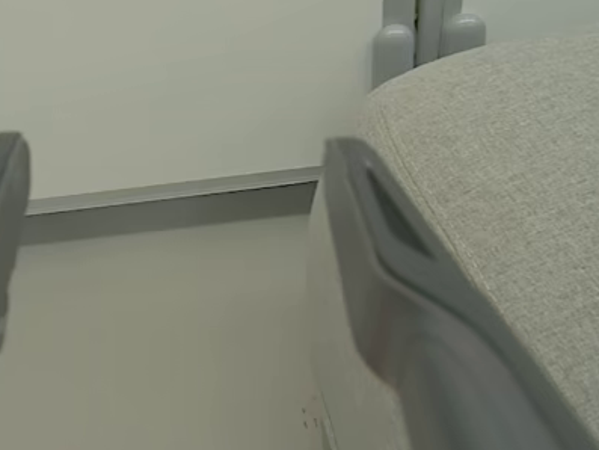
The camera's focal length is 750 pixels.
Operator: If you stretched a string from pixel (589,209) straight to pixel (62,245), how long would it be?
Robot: 652 mm
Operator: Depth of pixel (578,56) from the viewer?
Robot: 434 mm
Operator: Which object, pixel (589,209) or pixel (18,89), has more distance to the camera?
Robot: pixel (18,89)
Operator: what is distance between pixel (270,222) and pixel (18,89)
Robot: 320 mm
